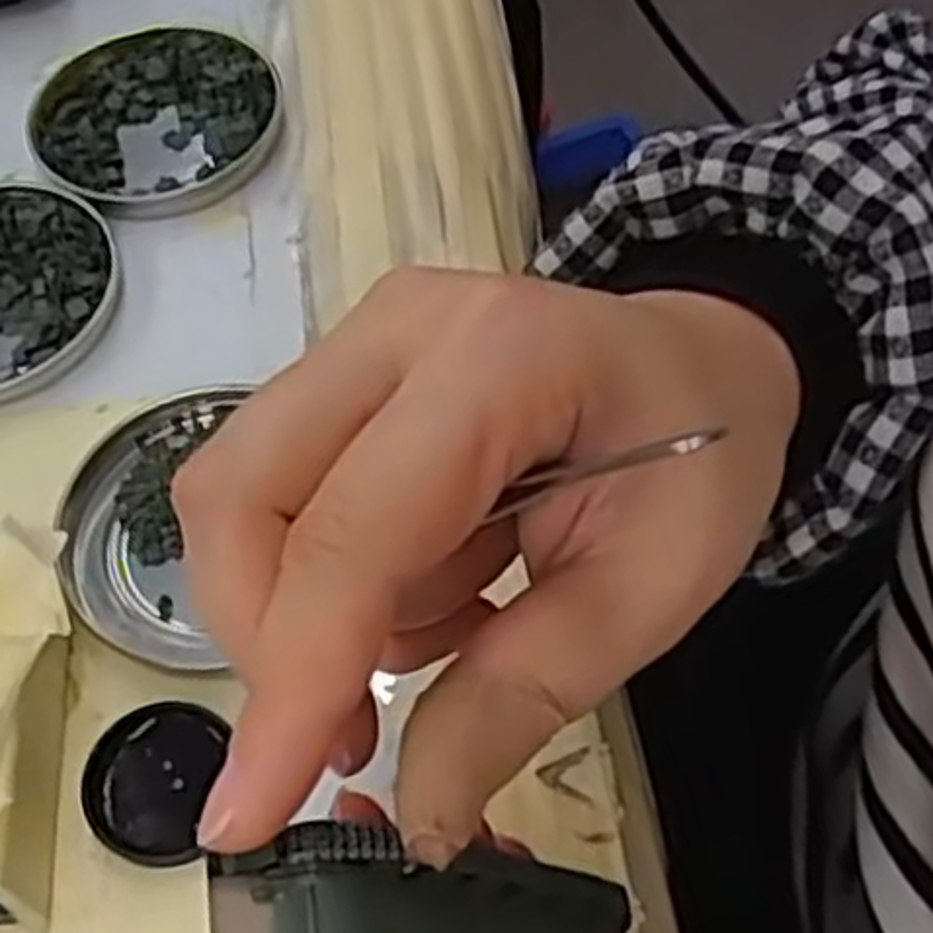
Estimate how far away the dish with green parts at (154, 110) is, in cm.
40.3
